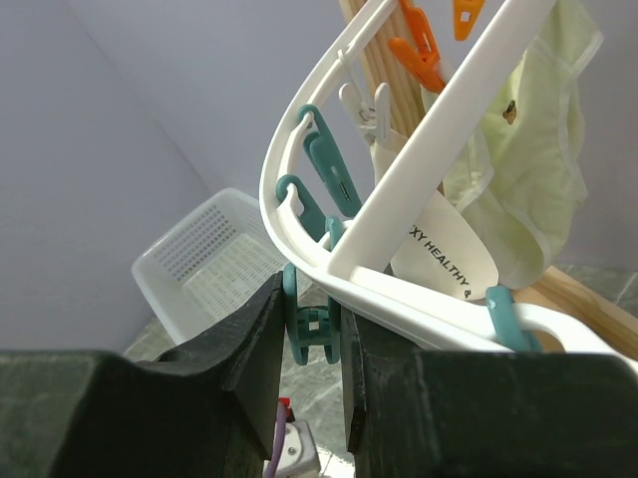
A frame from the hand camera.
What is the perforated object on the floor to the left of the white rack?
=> It is a white plastic basket.
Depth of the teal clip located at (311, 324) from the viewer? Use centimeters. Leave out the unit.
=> 13.7
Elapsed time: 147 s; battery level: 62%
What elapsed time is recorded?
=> 147 seconds
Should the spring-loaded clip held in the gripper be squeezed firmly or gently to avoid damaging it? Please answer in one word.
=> Gently
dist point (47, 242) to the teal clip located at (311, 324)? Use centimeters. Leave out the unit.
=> 71.5
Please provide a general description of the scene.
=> A dark gripper is holding a small clip beside a curved white rack, to which several other clips are attached. Pale fabric items hang behind the rack, and a white basket rests on the grey floor near a plain wall.
